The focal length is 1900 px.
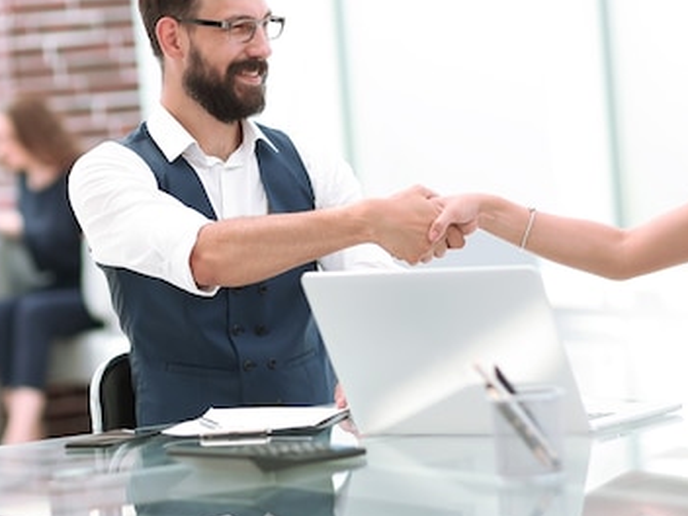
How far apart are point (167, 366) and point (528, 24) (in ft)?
11.3

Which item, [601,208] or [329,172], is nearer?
[329,172]

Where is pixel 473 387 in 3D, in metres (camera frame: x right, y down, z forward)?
(0.17, 0.17, 2.44)

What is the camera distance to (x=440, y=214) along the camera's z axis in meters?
3.08

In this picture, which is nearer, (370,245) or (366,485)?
(366,485)

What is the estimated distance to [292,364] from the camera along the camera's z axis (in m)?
3.21

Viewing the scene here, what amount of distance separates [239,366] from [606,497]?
125 centimetres

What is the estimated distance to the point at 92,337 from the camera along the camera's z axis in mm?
7504

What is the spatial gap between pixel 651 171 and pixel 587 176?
0.21 metres

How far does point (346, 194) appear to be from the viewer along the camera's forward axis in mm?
3455

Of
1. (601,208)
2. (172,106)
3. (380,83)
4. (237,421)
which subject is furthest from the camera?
(380,83)

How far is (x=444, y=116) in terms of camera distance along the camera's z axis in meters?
6.93

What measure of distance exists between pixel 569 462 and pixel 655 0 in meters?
3.89

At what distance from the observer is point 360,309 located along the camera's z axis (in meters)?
2.42

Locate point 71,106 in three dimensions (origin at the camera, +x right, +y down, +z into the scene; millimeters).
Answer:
(-1086, -604, 7541)

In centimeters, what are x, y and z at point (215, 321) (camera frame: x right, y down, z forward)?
(-21, 11, 316)

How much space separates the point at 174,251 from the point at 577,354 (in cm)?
335

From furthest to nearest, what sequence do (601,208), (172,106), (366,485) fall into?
1. (601,208)
2. (172,106)
3. (366,485)

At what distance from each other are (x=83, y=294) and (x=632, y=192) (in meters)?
2.41

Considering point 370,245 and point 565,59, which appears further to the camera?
point 565,59

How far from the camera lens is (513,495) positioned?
80.3 inches

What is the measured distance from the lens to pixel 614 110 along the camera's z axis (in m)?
6.14

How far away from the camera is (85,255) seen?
7.40m
